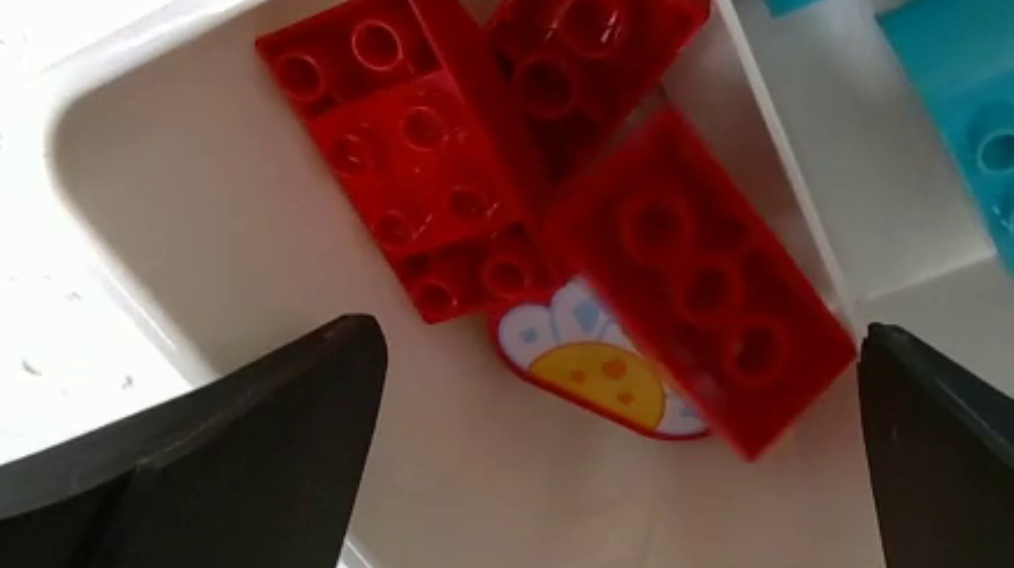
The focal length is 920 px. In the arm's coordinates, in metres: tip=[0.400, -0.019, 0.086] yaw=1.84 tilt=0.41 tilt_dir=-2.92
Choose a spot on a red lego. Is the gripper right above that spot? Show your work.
Red lego: pixel (653, 226)
Where the gripper would land: (610, 287)
Gap right in the image: about 0.008 m
Gap up in the image: about 0.009 m
Image right, in the arm's axes = (cos(yaw), sin(yaw)) = (cos(1.84), sin(1.84)) = (-0.266, 0.964)
Image up, in the arm's axes = (-sin(yaw), cos(yaw)) = (-0.964, -0.266)
Move = gap right * image right + gap up * image up = 0.008 * (-0.266, 0.964) + 0.009 * (-0.964, -0.266) = (-0.011, 0.005) m
Target = tip + move = (0.400, -0.019) + (-0.011, 0.005) = (0.389, -0.014) m
Distance to move = sqrt((-0.011)^2 + 0.005^2) = 0.012 m
Lined up (within 0.02 m)? 0.012 < 0.02, so yes
